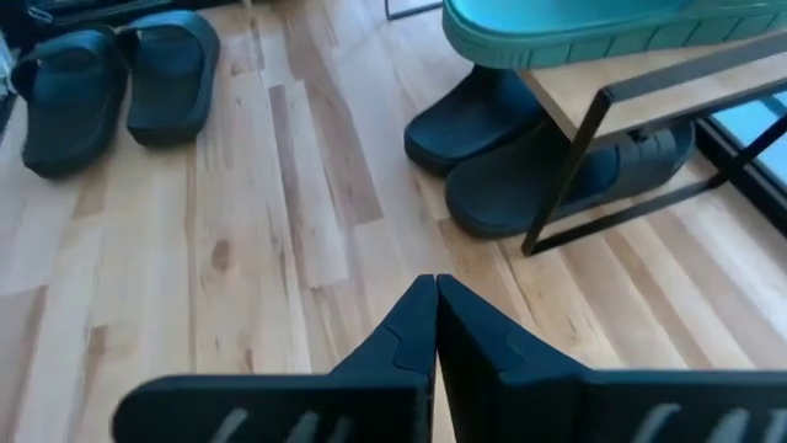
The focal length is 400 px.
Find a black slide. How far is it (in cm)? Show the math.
Location: (170, 43)
Endpoints: (132, 82), (214, 73)
Apparent span = √((214 − 132)² + (82 − 73)²) = 82 px
True span ≈ 9.5 cm
Depth = focal length × true span ÷ apparent span = 400 × 9.5 ÷ 82 = 46.3 cm
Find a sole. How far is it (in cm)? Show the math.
Location: (512, 51)
Endpoints: (445, 34), (750, 37)
Apparent span = √((750 − 445)² + (37 − 34)²) = 305 px
True span ≈ 19.3 cm
Depth = focal length × true span ÷ apparent span = 400 × 19.3 ÷ 305 = 25.3 cm
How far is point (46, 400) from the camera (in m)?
0.30
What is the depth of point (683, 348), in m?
0.30
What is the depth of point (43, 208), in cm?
40.5
